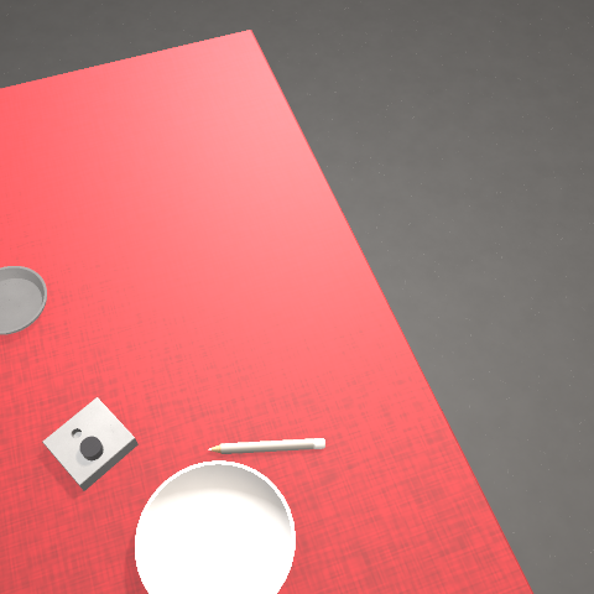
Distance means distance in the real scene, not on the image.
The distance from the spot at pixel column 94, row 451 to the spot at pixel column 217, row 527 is 0.13 meters.
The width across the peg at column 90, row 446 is 0.02 meters.
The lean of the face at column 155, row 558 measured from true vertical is 48°.
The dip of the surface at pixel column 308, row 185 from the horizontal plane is 0°.
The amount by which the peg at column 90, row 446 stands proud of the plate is 0.01 meters.
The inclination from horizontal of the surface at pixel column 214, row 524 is 0°.
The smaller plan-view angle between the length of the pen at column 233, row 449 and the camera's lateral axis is 4°.
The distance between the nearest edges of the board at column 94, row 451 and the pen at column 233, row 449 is 0.07 meters.
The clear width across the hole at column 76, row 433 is 0.01 meters.
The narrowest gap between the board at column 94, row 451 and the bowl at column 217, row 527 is 0.05 meters.
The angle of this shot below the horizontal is 58°.
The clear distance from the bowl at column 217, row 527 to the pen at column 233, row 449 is 0.02 meters.
